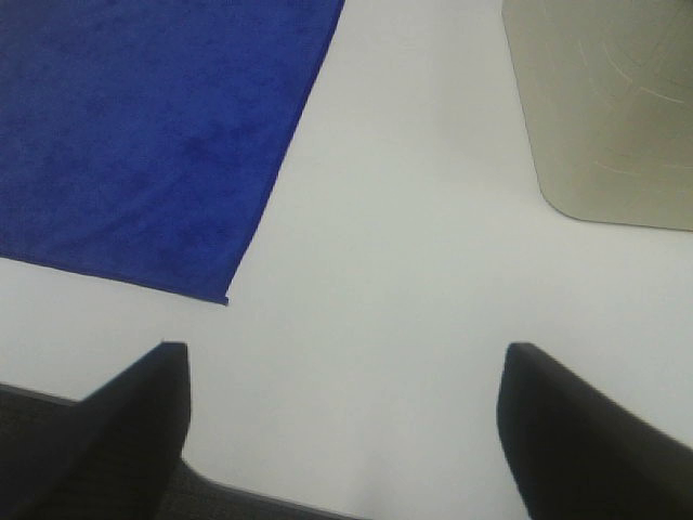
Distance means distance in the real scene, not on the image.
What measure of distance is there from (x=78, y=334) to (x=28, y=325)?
0.035 meters

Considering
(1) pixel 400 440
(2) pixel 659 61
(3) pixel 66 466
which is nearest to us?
(3) pixel 66 466

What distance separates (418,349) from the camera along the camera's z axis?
0.372 m

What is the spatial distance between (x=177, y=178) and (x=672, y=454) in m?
0.420

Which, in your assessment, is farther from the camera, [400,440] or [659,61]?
[400,440]

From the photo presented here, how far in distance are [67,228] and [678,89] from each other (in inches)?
15.97

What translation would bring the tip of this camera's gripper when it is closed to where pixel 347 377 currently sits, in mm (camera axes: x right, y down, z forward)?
(0, 59, 238)

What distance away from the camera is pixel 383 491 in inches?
12.62

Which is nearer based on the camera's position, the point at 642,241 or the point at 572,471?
the point at 572,471

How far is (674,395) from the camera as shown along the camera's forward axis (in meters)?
0.358

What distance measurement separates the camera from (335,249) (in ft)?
1.361

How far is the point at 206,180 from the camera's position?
0.443m

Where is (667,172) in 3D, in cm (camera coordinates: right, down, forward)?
(20.1, -4.3, 34.4)

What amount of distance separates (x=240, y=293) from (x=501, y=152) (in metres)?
0.257

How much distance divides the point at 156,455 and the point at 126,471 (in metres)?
0.012

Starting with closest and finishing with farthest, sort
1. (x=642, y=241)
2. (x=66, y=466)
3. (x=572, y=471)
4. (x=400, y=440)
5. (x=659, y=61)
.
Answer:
(x=66, y=466), (x=572, y=471), (x=659, y=61), (x=400, y=440), (x=642, y=241)

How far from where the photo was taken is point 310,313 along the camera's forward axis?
38.3 cm

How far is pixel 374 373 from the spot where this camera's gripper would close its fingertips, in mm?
248

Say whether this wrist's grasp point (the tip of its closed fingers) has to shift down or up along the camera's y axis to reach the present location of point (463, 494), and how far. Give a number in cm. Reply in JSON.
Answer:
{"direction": "down", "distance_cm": 11.8}

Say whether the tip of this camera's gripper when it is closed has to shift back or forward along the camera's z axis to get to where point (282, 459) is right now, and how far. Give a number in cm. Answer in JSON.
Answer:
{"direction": "forward", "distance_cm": 20.8}

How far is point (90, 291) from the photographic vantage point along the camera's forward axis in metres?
0.386

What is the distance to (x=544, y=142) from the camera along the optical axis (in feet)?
1.405

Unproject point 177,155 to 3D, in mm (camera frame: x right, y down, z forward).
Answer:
(-142, -72, 457)

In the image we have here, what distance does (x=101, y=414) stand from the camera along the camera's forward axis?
0.285ft

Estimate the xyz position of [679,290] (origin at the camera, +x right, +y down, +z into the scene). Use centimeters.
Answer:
(24.4, 3.6, 40.2)

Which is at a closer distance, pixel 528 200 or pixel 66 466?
pixel 66 466

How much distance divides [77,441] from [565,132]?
0.373 meters
